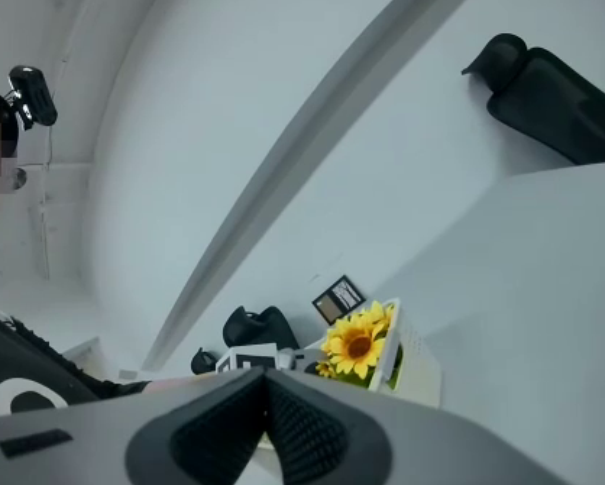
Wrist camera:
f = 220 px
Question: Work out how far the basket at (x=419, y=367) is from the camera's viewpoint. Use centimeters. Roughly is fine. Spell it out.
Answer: twenty-four centimetres

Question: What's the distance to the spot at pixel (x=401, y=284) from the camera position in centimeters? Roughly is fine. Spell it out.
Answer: seventy-four centimetres

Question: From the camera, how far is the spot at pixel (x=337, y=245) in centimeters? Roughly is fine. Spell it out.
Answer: ninety-five centimetres

